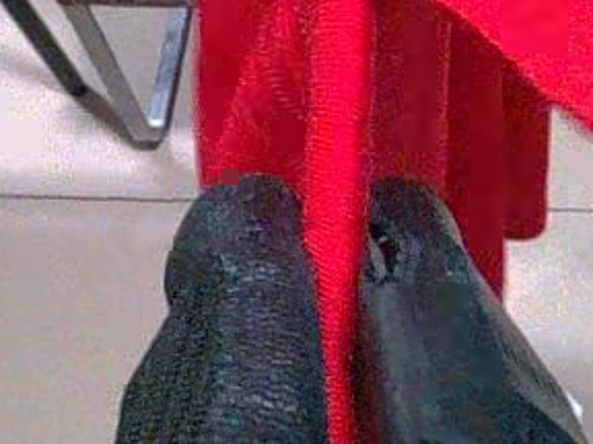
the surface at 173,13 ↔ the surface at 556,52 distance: 1094 mm
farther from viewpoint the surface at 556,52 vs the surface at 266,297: the surface at 556,52
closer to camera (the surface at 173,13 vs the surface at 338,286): the surface at 338,286
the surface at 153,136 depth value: 1057 mm
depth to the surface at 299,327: 66 mm
